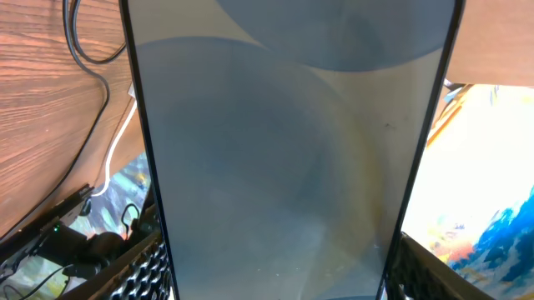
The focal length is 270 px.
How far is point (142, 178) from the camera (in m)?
1.019
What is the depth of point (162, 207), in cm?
8.0
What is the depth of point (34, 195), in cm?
43.8
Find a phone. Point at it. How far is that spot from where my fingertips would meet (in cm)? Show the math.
Where the fingertips would meet: pixel (265, 246), depth ~ 9.5 cm
Phone: pixel (284, 150), depth ~ 7.1 cm
Ahead = object depth - fingertip depth = 7.1 - 9.5 = -2.4 cm
Right of the fingertips ~ 0.5 cm
Down from the fingertips ~ -3.4 cm
Distance = sqrt(ahead**2 + right**2 + down**2) = sqrt((-2.4)**2 + 0.5**2 + (-3.4)**2) = 4.2 cm
